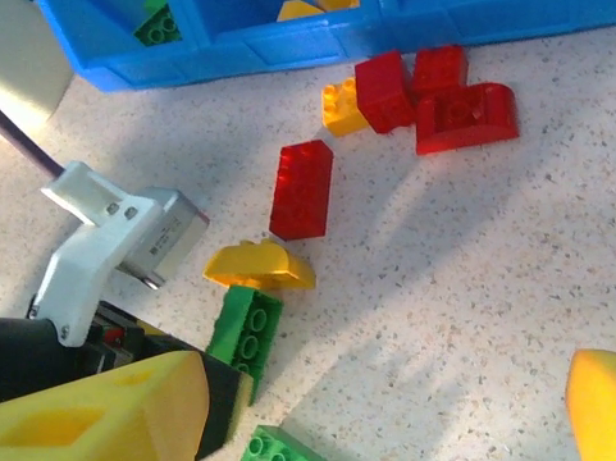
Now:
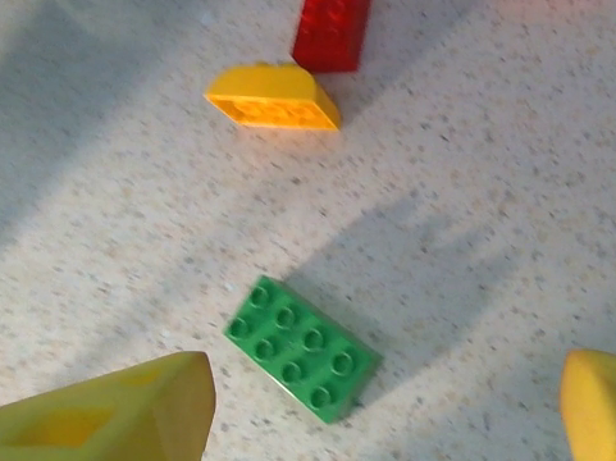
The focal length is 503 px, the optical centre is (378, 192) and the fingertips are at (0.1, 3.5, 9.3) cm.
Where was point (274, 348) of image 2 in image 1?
out of view
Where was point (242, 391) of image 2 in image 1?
out of view
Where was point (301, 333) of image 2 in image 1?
out of view
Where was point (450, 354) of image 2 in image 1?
out of view
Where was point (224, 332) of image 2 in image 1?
out of view
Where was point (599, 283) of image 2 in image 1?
[535, 398]
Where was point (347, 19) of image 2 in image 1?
[311, 196]
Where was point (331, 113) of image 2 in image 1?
[305, 274]
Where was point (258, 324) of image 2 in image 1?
out of view
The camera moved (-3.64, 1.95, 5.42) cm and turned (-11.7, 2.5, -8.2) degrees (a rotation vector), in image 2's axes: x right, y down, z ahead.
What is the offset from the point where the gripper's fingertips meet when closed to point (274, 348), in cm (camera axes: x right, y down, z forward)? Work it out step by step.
Same point in image 1: out of view, so can't triangulate
Depth ≈ 21.0 cm
Right of the camera = (x − centre x) × depth ÷ focal length = (274 − 378) × 21.0 ÷ 503 = -4.3 cm
Down from the camera = (y − centre y) × depth ÷ focal length = (348 − 192) × 21.0 ÷ 503 = 6.5 cm
Offset = (right, down, depth) − fingertips = (-4.3, 6.5, 21.0) − (0.1, 3.5, 9.3) = (-4.4, 3.0, 11.7) cm
Between the fingers? no
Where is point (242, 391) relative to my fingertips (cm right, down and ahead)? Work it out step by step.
Same point in image 1: out of view, so can't triangulate
Depth ≈ 23.0 cm
Right of the camera = (x − centre x) × depth ÷ focal length = (242 − 378) × 23.0 ÷ 503 = -6.2 cm
Down from the camera = (y − centre y) × depth ÷ focal length = (391 − 192) × 23.0 ÷ 503 = 9.1 cm
Offset = (right, down, depth) − fingertips = (-6.2, 9.1, 23.0) − (0.1, 3.5, 9.3) = (-6.3, 5.6, 13.7) cm
Between the fingers? no
